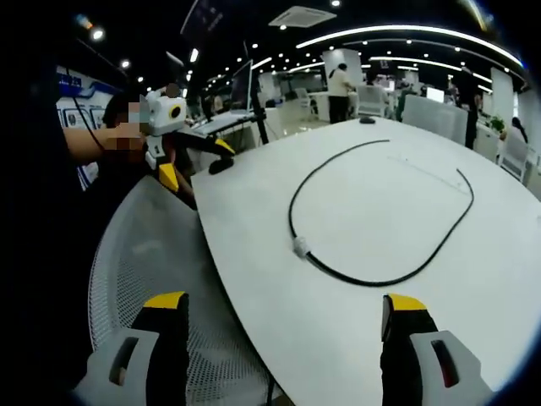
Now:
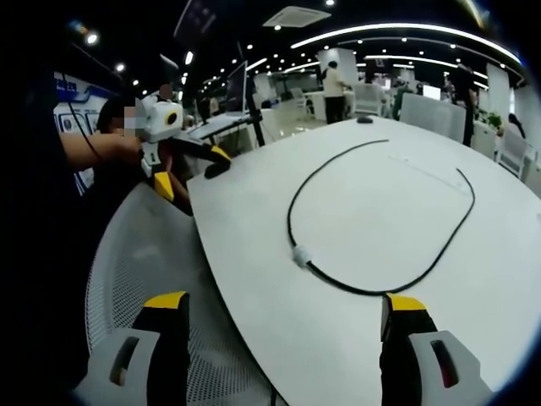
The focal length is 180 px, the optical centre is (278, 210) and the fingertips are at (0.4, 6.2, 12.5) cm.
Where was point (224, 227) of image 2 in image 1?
[227, 222]
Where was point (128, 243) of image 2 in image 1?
[131, 236]
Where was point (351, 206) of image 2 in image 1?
[351, 202]
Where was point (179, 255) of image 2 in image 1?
[183, 248]
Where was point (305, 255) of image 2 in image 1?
[304, 246]
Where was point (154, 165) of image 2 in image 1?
[158, 157]
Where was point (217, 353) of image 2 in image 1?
[219, 347]
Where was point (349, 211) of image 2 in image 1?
[349, 207]
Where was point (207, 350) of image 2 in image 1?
[209, 345]
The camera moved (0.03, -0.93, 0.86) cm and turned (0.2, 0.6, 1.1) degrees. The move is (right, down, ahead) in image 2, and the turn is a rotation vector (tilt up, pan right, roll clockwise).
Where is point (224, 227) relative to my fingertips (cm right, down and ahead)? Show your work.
In image 1: (227, 222)
Lens distortion: small
With the camera's turn undone = (227, 222) rotated by (-0.2, -0.6, -1.1) degrees = (225, 224)
Parallax in y = 224 - 227 = -3 px, too small to triangulate
Depth by eye ≈ 36.5 cm
Right of the camera ≈ -11.4 cm
Down from the camera ≈ 3.5 cm
Offset = (right, down, depth) - fingertips = (-11.4, 3.5, 36.5) - (0.4, 6.2, 12.5) = (-11.8, -2.7, 24.0) cm
Is that point where the fingertips would close? no
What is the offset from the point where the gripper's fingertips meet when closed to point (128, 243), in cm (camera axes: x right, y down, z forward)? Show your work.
In image 1: (131, 236)
Lens distortion: too large to triangulate
Depth by eye ≈ 20.0 cm
Right of the camera ≈ -23.1 cm
Down from the camera ≈ 5.0 cm
Offset = (right, down, depth) - fingertips = (-23.1, 5.0, 20.0) - (0.4, 6.2, 12.5) = (-23.5, -1.2, 7.5) cm
Is that point where the fingertips would close? no
